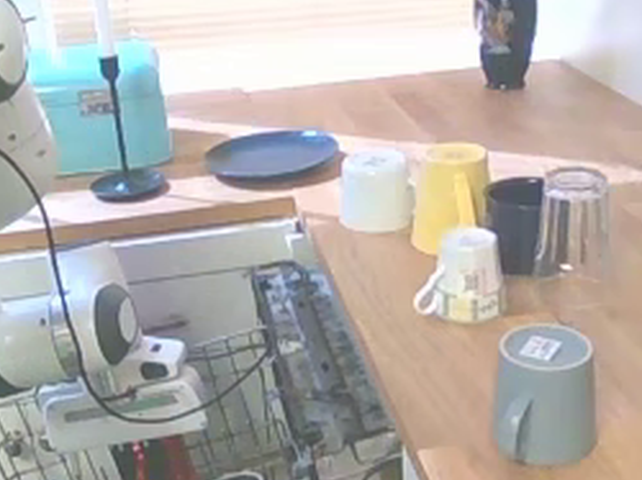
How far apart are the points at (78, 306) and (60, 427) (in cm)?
23.1
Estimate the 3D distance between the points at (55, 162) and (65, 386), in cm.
38.3
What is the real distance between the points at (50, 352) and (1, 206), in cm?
19.0
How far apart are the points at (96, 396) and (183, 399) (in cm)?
10.3
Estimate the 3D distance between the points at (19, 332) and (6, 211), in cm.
16.5
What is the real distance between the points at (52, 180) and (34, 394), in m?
0.389
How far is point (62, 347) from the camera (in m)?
1.052
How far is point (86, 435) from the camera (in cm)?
121.7
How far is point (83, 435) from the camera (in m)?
1.217
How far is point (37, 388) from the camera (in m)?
1.219
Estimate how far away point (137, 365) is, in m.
1.167
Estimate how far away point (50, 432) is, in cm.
122.0
